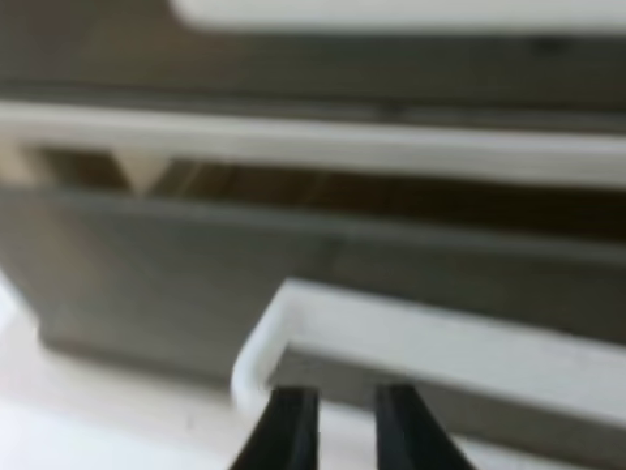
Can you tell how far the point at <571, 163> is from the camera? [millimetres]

150 millimetres

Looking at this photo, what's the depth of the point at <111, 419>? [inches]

10.5 inches

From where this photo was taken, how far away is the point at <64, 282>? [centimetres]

26.8 centimetres

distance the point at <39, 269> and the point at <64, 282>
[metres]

0.009 metres

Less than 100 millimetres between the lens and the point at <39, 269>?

No

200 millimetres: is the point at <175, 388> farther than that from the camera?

Yes

